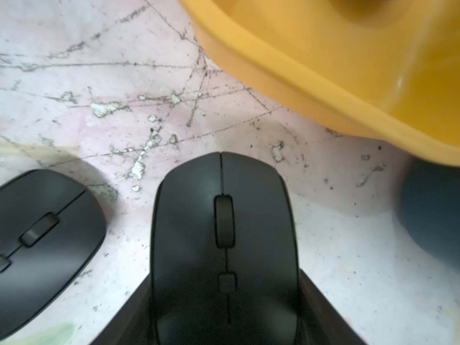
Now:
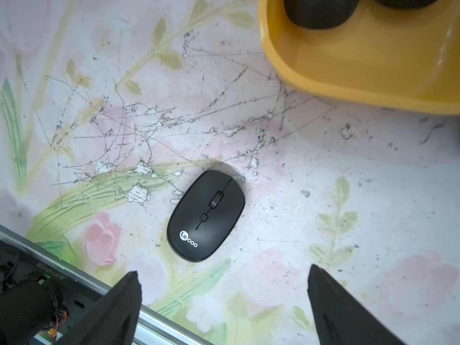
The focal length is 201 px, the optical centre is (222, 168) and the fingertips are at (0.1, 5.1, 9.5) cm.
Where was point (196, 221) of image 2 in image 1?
out of view
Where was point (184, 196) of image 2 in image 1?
out of view
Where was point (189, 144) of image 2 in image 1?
[16, 112]
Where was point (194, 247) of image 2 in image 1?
out of view
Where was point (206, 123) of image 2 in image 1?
[57, 81]
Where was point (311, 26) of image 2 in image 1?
out of view
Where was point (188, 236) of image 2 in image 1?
out of view
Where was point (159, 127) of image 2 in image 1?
out of view
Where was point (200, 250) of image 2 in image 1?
out of view
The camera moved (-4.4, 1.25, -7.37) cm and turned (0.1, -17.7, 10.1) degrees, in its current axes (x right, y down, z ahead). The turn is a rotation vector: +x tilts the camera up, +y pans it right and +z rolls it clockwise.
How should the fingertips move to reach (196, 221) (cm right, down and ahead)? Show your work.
Same point in image 1: out of view, so can't triangulate
Estimated depth ≈ 19.5 cm
Right of the camera ≈ -2.6 cm
Down from the camera ≈ 4.8 cm
From the fingertips = (right, down, depth) − fingertips = (-2.6, 4.8, 19.5) − (0.1, 5.1, 9.5) = (-2.7, -0.3, 10.0) cm
Between the fingers? no
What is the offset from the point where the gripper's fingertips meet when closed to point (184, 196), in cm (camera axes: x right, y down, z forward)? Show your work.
Same point in image 1: out of view, so can't triangulate
Estimated depth ≈ 20.2 cm
Right of the camera ≈ -3.8 cm
Down from the camera ≈ 2.6 cm
From the fingertips = (right, down, depth) − fingertips = (-3.8, 2.6, 20.2) − (0.1, 5.1, 9.5) = (-3.9, -2.5, 10.7) cm
Between the fingers? no
